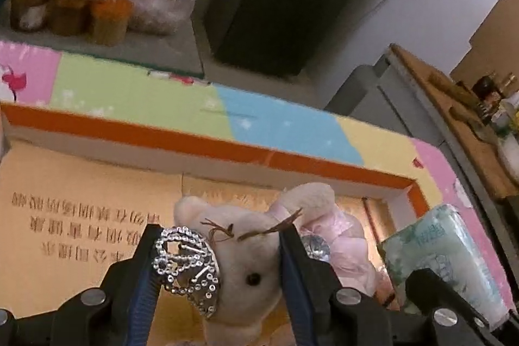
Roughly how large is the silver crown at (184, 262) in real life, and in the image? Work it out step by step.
Physical size ≈ 2.4 cm
Edge pixels: (155, 242), (218, 287)
Size in the image = √((218 - 155)² + (287 - 242)²) = 77 px
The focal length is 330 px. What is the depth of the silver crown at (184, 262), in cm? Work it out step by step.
Depth = focal length · physical size / size in the image = 330 · 2.4 / 77 = 10.3 cm
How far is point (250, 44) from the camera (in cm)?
181.3
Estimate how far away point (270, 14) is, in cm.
167.6
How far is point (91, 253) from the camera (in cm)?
14.1
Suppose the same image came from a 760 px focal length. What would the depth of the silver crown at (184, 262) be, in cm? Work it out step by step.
Depth = focal length · physical size / size in the image = 760 · 2.4 / 77 = 23.7 cm
